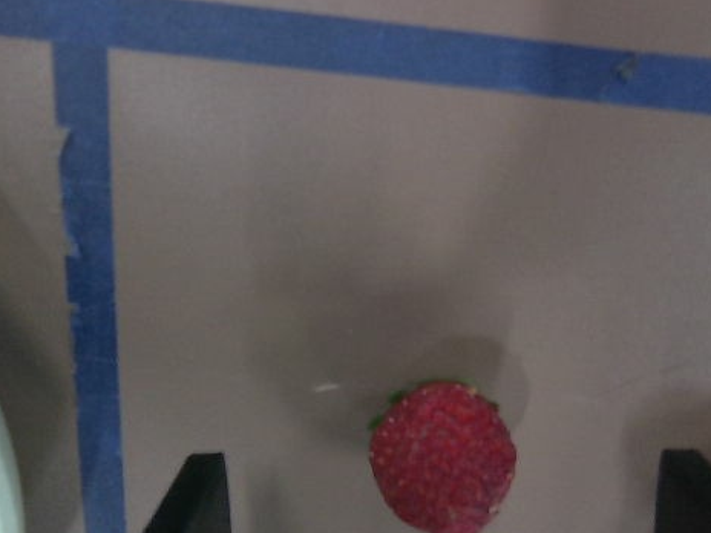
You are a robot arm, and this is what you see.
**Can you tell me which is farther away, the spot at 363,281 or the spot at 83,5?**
the spot at 363,281

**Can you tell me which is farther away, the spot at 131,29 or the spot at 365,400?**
the spot at 365,400

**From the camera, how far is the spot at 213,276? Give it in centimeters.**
14.8 centimeters

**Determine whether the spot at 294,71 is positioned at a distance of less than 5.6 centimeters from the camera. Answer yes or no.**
no

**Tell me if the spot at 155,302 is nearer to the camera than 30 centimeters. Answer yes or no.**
yes

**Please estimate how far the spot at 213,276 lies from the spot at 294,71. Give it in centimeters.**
4.4 centimeters

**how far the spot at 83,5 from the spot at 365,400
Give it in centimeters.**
9.5 centimeters

